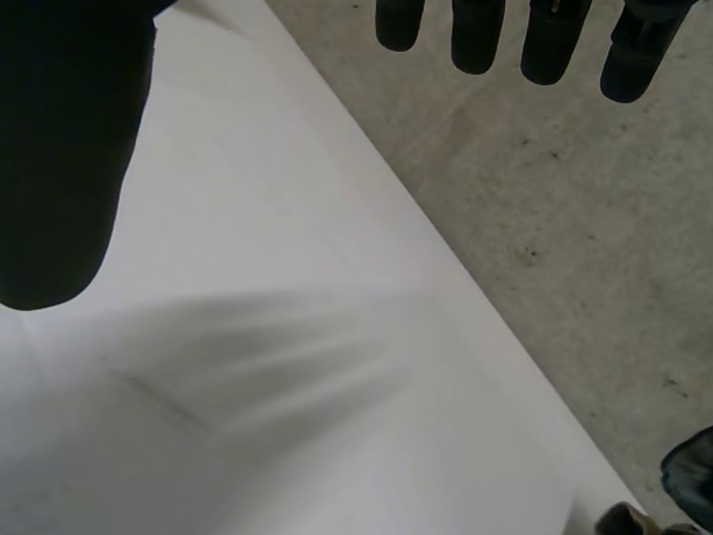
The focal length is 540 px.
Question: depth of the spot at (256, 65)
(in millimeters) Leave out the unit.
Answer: 563

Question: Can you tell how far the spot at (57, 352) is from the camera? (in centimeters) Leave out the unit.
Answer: 18.9

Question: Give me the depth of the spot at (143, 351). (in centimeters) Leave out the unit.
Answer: 21.7

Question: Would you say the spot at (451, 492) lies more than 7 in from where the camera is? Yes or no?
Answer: Yes.

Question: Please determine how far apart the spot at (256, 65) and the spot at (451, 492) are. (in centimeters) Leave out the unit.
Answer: 45.5

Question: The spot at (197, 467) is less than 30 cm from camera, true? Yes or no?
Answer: Yes.

